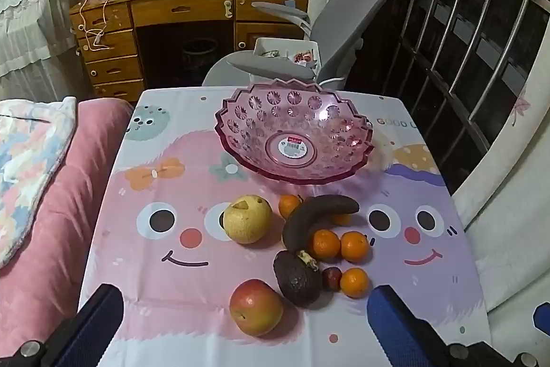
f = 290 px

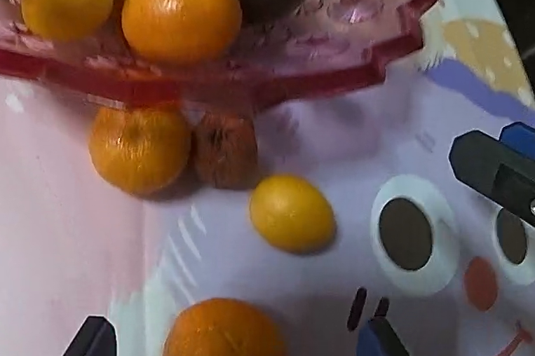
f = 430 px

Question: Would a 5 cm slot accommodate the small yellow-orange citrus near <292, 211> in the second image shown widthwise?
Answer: Yes.

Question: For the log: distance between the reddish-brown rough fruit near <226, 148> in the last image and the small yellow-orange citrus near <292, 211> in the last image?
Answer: 3.6 cm or so.

